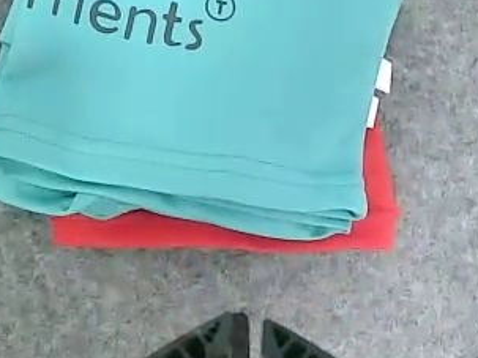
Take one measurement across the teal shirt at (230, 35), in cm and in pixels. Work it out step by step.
Physical span: about 14.4 cm
Edge pixels: (8, 12), (386, 52)
Span in the image = sqrt((386 - 8)^2 + (52 - 12)^2) = 380 px
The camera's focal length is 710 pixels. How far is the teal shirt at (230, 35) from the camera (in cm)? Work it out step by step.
Depth = focal length * physical span / span in the image = 710 * 14.4 / 380 = 26.9 cm
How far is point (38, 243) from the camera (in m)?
0.292
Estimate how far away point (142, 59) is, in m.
0.268
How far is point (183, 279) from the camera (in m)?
0.310
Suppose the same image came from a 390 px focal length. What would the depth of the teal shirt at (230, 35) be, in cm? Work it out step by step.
Depth = focal length * physical span / span in the image = 390 * 14.4 / 380 = 14.8 cm
